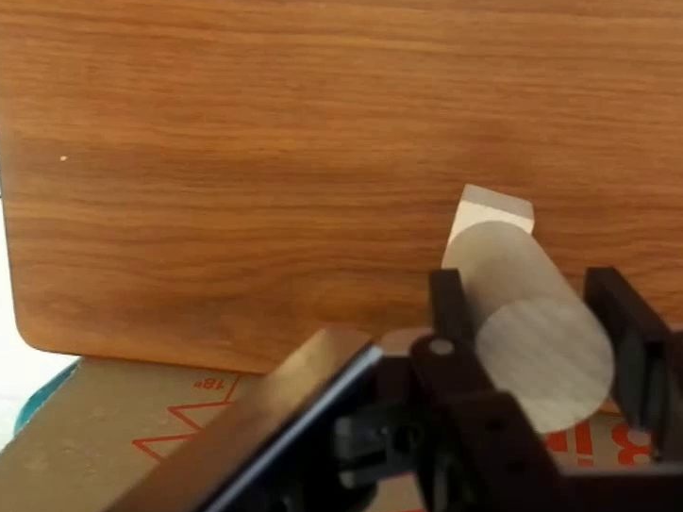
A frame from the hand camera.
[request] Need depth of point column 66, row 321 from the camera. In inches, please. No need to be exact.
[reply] around 14in
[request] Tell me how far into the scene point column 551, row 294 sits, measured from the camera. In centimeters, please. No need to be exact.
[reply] around 15cm
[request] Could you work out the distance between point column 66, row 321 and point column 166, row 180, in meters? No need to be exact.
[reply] around 0.09m
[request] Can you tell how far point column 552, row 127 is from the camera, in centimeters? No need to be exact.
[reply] around 27cm
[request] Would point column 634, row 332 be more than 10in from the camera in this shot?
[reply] no
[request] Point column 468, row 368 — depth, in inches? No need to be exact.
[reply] around 5in
